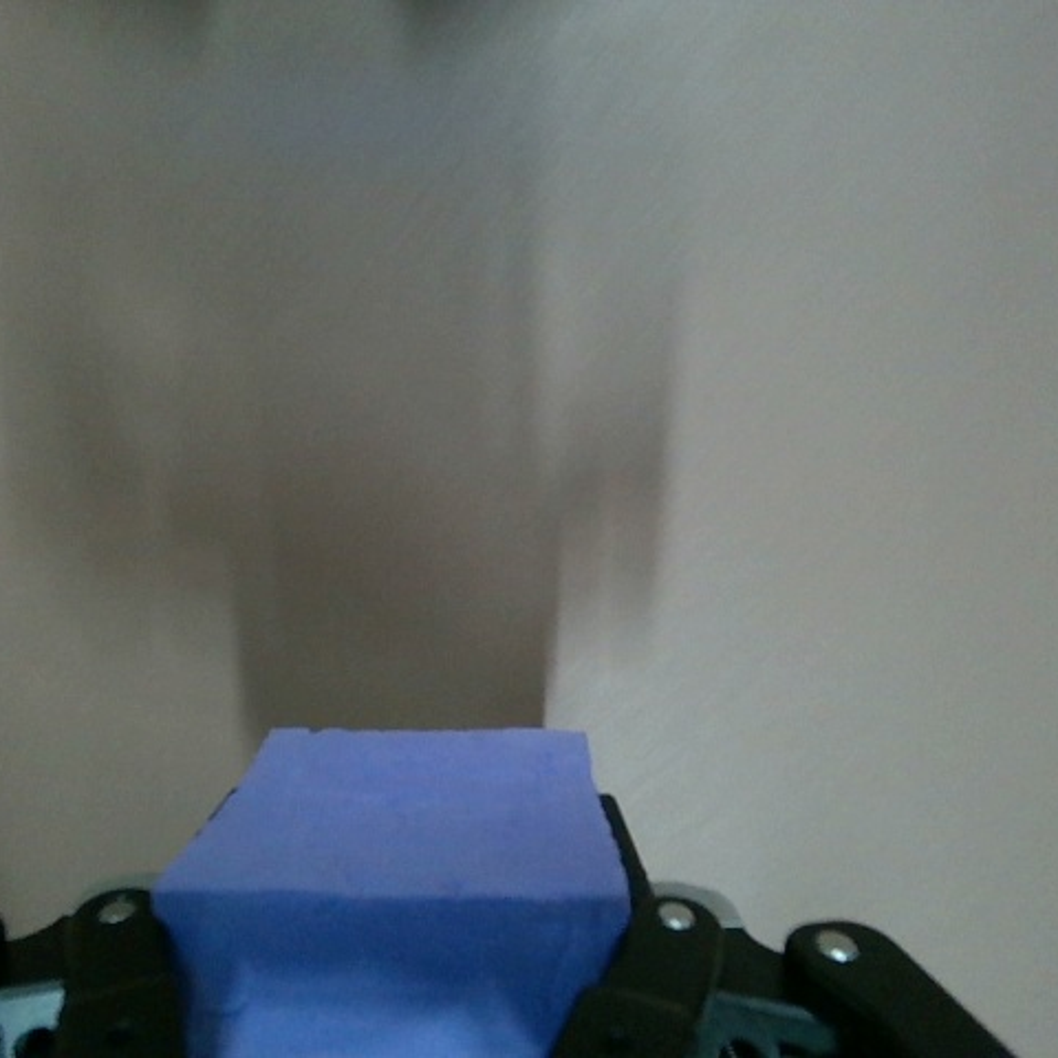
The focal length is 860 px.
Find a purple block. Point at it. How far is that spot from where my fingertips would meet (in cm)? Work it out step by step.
Where the fingertips would meet: at (422, 861), depth ≈ 16.4 cm
Purple block: at (397, 891), depth ≈ 10.9 cm
Forward = object depth − fingertip depth = 10.9 − 16.4 = -5.5 cm
Right of the fingertips ≈ 0.0 cm
Down from the fingertips ≈ -1.7 cm
Straight-line distance = √(forward² + right² + down²) = √((-5.5)² + 0.0² + (-1.7)²) = 5.8 cm
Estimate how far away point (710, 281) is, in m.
0.182
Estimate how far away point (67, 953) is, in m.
0.105
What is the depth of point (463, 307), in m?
0.183
